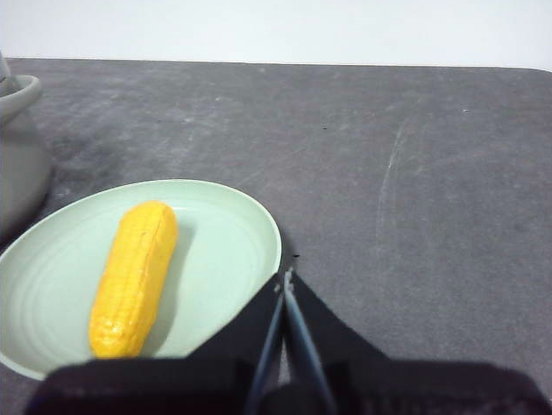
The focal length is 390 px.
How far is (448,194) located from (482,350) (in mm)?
173

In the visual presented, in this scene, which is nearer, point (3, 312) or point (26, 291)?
point (3, 312)

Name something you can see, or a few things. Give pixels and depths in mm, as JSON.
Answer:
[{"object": "plate", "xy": [235, 251], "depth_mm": 314}, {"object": "corn", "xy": [136, 275], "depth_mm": 250}]

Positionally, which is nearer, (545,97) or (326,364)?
(326,364)

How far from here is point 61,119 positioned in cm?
55.7

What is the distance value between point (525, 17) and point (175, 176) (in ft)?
2.089

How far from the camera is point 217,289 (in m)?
0.284

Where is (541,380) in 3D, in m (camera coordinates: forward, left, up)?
(0.223, -0.152, -0.099)

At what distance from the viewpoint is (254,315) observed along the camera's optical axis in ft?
0.319

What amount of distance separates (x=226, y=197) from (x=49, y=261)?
14.5 centimetres

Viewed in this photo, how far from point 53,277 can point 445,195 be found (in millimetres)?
342

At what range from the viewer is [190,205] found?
359 millimetres

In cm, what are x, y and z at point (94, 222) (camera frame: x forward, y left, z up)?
(34.1, 15.4, -1.3)

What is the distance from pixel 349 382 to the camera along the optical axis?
0.057 meters

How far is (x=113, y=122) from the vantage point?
1.794ft

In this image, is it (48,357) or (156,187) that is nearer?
(48,357)

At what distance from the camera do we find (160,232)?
0.290 meters

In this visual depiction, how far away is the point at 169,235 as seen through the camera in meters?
0.303
